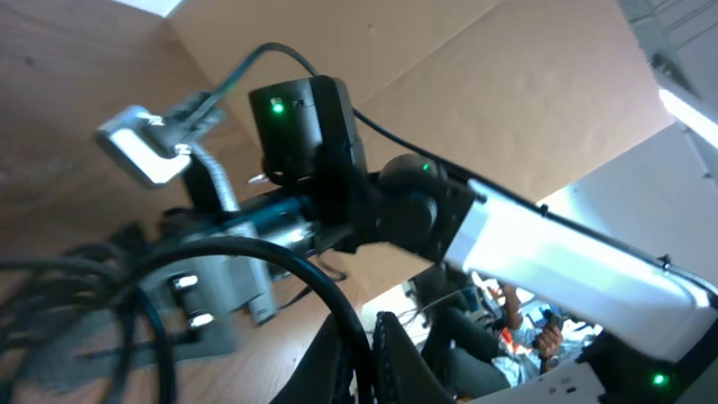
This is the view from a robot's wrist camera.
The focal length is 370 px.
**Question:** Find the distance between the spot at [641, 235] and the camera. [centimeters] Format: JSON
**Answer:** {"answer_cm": 267.9}

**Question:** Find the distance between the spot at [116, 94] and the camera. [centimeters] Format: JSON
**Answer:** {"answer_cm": 54.0}

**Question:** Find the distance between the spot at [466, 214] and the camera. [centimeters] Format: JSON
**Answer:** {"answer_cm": 23.4}

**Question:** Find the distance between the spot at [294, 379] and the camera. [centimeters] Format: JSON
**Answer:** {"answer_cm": 6.2}

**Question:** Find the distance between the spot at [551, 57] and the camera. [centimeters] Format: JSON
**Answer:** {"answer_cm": 71.6}

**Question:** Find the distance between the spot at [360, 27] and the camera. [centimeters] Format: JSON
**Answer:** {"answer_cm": 75.2}

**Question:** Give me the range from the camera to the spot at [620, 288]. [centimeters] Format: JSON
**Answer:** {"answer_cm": 24.1}

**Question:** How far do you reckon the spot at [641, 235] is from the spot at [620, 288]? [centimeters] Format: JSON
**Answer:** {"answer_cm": 309.8}

